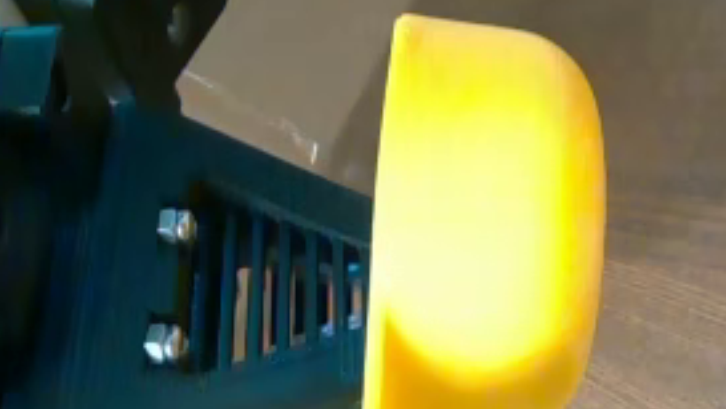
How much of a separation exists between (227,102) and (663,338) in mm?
586

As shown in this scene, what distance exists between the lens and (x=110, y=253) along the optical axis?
0.139 metres

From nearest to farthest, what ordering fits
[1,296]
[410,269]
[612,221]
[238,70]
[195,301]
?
[410,269] → [1,296] → [195,301] → [612,221] → [238,70]

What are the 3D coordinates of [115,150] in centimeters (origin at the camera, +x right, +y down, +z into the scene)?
(-4.2, -0.9, 14.9)

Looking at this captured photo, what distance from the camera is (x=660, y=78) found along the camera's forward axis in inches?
17.79

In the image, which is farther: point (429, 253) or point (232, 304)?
point (232, 304)

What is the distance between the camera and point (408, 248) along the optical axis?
9.2cm

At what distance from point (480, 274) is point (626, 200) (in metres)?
0.354

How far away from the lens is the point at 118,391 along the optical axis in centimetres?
12.7

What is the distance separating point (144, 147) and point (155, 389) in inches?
1.71

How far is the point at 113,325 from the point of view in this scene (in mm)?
132

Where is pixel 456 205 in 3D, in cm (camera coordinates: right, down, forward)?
(1.0, 0.0, 9.4)

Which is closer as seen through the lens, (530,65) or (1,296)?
(530,65)

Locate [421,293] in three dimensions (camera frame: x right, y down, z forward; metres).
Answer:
(0.006, 0.009, 0.091)

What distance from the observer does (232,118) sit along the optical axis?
862mm

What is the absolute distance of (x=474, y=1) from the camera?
2.443 ft

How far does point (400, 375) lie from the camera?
0.300 ft

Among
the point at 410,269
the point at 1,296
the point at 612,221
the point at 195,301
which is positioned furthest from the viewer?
the point at 612,221

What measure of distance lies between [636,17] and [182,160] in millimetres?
410

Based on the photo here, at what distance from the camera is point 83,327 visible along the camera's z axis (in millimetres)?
131

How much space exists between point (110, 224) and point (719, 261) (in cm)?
28.2

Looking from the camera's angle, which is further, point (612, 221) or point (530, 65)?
point (612, 221)
